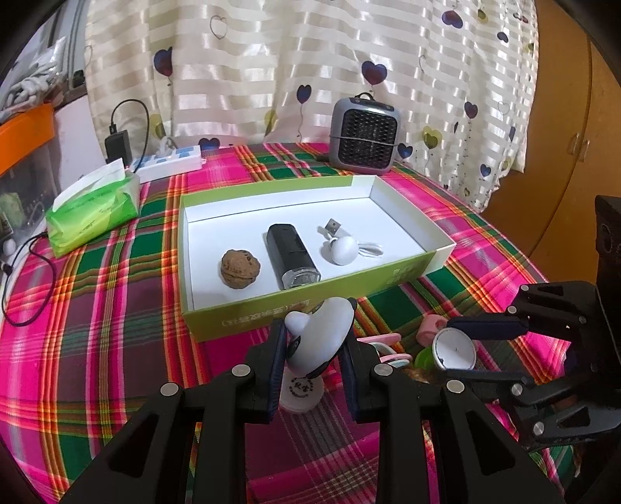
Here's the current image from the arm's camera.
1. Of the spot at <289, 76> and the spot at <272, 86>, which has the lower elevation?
the spot at <272, 86>
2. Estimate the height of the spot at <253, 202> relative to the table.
1.5 cm
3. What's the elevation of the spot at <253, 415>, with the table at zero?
6.2 cm
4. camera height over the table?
14.5 cm
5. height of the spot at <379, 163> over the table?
2.7 cm
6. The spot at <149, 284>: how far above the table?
0.0 cm
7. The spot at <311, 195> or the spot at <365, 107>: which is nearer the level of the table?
the spot at <311, 195>
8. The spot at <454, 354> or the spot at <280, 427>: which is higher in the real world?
the spot at <454, 354>
